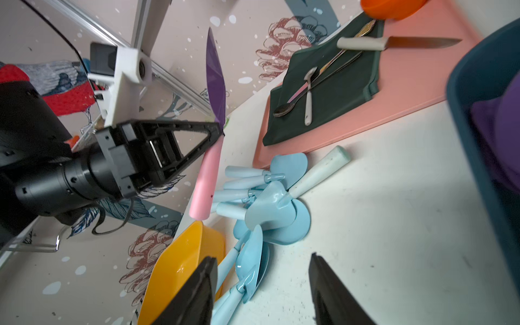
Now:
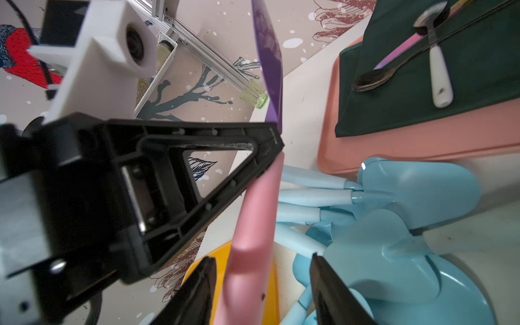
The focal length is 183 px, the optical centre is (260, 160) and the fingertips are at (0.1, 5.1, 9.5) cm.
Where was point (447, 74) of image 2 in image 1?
[311, 108]
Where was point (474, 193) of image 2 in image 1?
[305, 165]
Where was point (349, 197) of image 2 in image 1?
[263, 179]
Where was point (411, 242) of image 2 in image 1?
[286, 195]
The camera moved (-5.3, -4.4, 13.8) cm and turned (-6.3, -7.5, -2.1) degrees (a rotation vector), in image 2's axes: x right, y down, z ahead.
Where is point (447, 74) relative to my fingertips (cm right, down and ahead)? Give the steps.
Match in image 1: (311, 108)
Lens distortion: small
Corrected for the turn = (311, 108) rotated by (6.3, 7.5, 2.1) degrees = (343, 85)
Shift in x = 343 - 447 = -104 px
Pixels from centre = 343 - 260 = 83 px
Depth = (focal length · move right - pixels from centre · move ahead) / shift = (183 · (-5.3) - 83 · 13.8) / (-104) = (-969.9 - 1145.4) / (-104) = -2115.3 / (-104) = 20.3 cm
Right of the camera ≈ 20.8 cm
Down from the camera ≈ -9.0 cm
Offset = (right, down, depth) - fingertips = (20.8, -9.0, 20.3) - (0.1, 5.1, 9.5) = (20.7, -14.1, 10.8) cm
Between the fingers? no
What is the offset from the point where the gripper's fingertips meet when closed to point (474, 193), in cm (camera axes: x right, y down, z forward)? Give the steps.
Match in image 1: (305, 165)
Lens distortion: small
Corrected for the turn = (305, 165) rotated by (6.3, 7.5, 2.1) degrees = (332, 147)
Shift in x = 332 - 474 = -142 px
Pixels from centre = 332 - 260 = 72 px
Depth = (focal length · move right - pixels from centre · move ahead) / shift = (183 · (-5.3) - 72 · 13.8) / (-142) = (-969.9 - 993.6) / (-142) = -1963.5 / (-142) = 13.8 cm
Right of the camera ≈ 16.2 cm
Down from the camera ≈ 2.3 cm
Offset = (right, down, depth) - fingertips = (16.2, 2.3, 13.8) - (0.1, 5.1, 9.5) = (16.1, -2.8, 4.3) cm
Between the fingers? no
